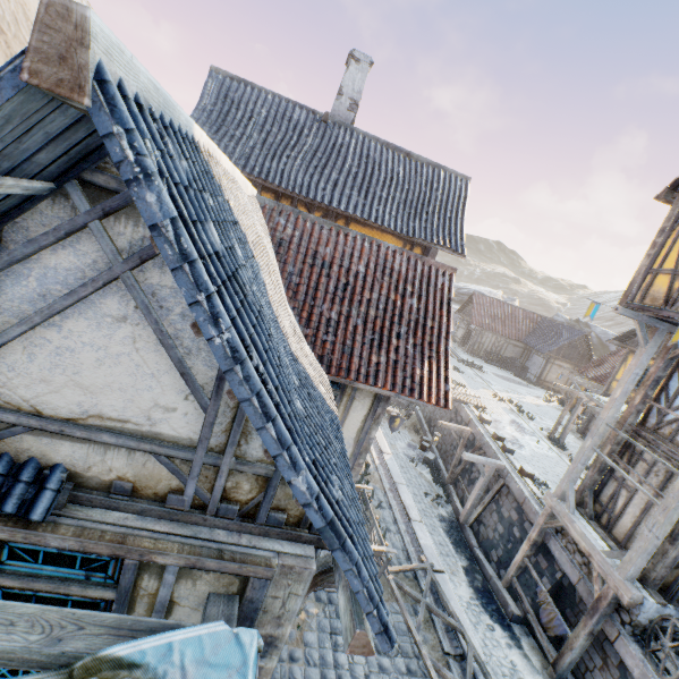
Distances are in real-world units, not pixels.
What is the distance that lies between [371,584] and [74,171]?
130 inches

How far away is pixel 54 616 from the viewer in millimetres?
2406

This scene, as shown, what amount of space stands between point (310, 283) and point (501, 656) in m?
10.8

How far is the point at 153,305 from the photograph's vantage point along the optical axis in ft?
8.22

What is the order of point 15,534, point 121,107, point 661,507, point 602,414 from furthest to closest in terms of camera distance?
1. point 602,414
2. point 661,507
3. point 15,534
4. point 121,107

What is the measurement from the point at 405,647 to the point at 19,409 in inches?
275

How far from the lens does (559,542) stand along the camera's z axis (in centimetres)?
1087

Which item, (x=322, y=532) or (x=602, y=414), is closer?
(x=322, y=532)

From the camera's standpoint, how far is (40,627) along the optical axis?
232cm

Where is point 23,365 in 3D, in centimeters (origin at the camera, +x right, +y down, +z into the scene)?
(-222, 18, 251)

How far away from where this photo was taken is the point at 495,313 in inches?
1481

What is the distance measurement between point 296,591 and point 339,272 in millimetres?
6715

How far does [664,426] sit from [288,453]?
38.9 ft

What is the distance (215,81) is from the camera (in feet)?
39.5

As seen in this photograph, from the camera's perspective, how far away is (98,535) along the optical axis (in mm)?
2690

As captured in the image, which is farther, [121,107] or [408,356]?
[408,356]

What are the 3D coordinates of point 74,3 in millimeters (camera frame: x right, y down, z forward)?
(-976, -1234, 1305)

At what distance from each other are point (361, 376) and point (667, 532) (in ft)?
25.0

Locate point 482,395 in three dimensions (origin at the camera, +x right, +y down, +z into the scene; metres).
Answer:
(9.28, 3.59, 23.83)

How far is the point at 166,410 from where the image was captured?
2753 mm

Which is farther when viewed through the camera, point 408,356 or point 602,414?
point 602,414

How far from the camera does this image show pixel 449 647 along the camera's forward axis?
6.58 m

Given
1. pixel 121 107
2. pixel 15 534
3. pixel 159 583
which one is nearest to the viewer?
pixel 121 107
